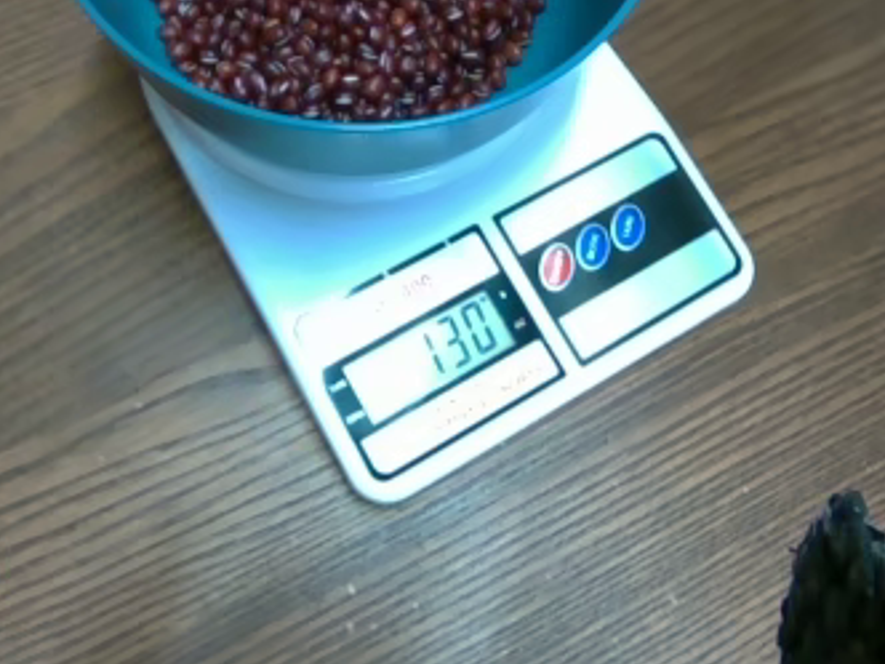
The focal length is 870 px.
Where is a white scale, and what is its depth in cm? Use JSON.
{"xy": [462, 286], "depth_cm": 27.3}
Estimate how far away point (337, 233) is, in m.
0.274
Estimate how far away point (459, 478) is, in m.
0.271
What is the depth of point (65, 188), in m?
0.299
